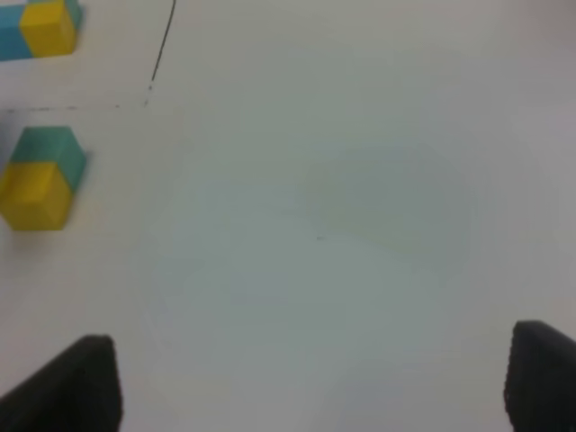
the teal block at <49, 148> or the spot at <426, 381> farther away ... the teal block at <49, 148>
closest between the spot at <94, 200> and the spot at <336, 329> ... the spot at <336, 329>
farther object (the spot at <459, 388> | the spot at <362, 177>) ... the spot at <362, 177>
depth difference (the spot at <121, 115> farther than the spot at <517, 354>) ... 0.311 meters
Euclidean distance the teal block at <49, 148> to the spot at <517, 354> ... 0.341 meters
